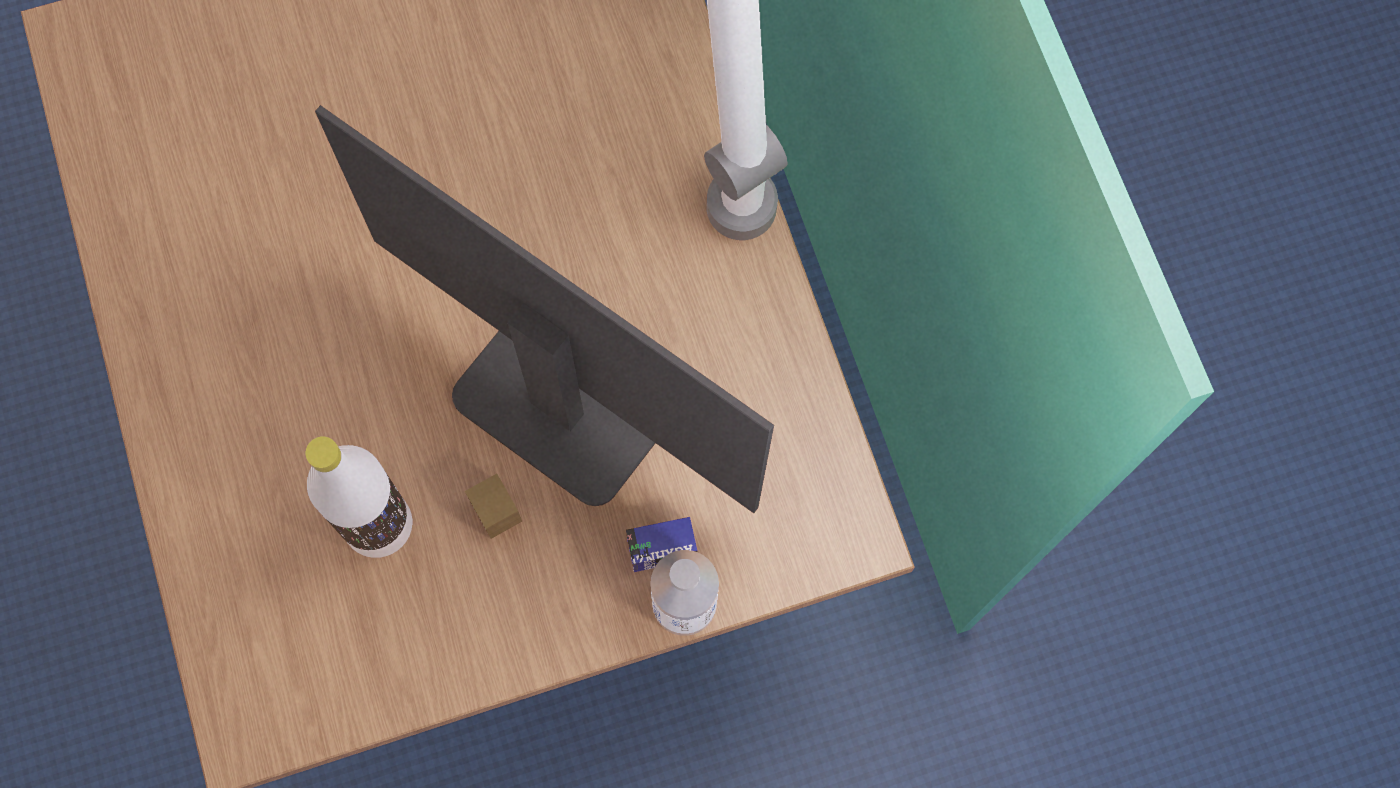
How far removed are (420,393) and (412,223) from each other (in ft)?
0.956

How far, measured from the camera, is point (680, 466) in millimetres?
1877

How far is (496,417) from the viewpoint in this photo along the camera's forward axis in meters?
1.880

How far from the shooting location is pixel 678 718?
2.528 metres

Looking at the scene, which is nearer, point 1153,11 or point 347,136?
point 347,136

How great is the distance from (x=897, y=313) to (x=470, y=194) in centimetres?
64.9

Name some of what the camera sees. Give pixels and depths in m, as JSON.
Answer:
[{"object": "monitor", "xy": [553, 348], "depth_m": 1.620}, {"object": "bottle", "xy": [684, 592], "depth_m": 1.685}]

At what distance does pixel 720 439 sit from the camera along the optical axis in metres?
1.589

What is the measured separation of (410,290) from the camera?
1.934m

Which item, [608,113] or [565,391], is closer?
[565,391]

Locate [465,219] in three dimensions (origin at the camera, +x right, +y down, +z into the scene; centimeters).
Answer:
(-21.0, -15.6, 151.9)

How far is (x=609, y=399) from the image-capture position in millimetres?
1748

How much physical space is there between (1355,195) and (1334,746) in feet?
2.953

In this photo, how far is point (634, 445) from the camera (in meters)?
1.873

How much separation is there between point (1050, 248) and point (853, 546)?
419mm

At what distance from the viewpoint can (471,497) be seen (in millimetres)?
1811

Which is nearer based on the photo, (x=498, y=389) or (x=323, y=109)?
(x=323, y=109)

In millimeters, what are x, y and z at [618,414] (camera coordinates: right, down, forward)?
(-85, 22, 1779)
